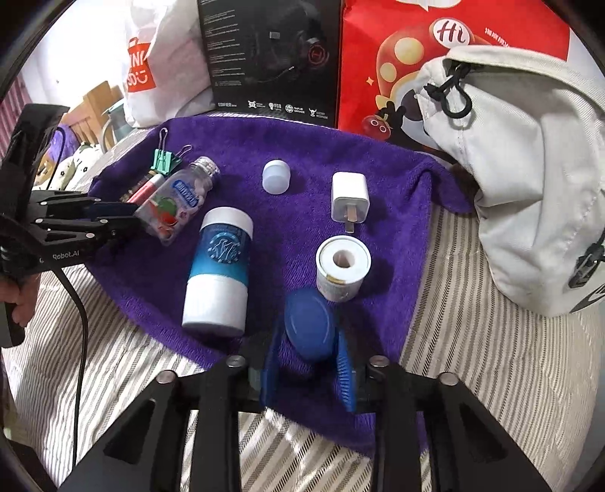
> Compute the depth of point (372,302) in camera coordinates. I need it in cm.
14.1 cm or so.
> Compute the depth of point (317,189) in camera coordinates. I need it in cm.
19.4 cm or so.
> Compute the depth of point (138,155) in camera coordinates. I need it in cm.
21.7 cm or so.
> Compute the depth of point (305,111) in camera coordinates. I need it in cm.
25.8 cm or so.
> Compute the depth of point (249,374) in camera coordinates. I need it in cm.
7.1 cm or so.
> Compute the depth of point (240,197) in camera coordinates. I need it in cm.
19.2 cm or so.
